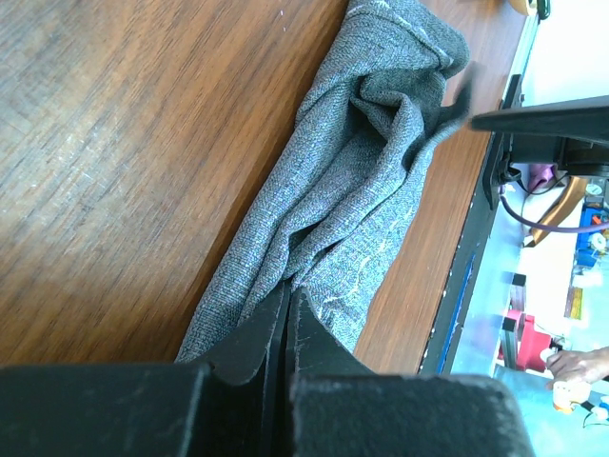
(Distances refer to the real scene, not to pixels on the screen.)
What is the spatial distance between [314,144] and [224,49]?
0.044m

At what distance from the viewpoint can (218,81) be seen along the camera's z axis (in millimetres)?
117

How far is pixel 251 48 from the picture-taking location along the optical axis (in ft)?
0.413

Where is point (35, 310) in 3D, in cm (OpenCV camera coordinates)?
(-6.3, 1.8, 8.4)

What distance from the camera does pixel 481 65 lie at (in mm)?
380

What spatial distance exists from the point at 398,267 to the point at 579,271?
2737 millimetres

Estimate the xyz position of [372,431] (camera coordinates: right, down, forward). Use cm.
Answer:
(0.5, 1.6, 3.0)

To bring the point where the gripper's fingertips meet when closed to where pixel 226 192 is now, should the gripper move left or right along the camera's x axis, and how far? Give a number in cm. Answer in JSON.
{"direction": "left", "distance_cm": 2.0}

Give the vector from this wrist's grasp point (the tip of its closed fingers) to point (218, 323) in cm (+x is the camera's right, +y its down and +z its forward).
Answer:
(-2.1, 0.5, -3.0)

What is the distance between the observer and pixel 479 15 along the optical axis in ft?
1.133

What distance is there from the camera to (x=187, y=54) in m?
0.106

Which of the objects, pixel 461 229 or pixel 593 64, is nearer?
pixel 461 229

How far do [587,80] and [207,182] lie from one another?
2.718 ft

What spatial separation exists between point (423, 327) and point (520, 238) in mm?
674

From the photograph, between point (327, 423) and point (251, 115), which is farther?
point (251, 115)

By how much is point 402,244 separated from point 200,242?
18.3 cm

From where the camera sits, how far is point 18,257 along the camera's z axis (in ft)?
0.263

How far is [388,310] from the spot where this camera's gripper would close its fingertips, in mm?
139

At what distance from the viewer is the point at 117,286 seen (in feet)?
0.327

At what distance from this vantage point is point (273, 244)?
0.128 meters

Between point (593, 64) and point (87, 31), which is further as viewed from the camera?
point (593, 64)

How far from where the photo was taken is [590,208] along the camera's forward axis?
251.7 centimetres

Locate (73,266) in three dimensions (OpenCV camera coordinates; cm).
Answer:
(-5.8, 0.8, 9.0)

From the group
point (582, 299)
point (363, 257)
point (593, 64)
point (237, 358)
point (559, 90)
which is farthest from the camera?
point (582, 299)

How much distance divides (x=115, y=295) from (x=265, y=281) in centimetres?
4.5

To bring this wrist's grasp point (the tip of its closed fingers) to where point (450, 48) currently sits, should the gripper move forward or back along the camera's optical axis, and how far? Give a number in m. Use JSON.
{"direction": "forward", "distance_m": 0.023}

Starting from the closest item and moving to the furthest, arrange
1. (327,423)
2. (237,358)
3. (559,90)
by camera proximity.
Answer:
1. (327,423)
2. (237,358)
3. (559,90)
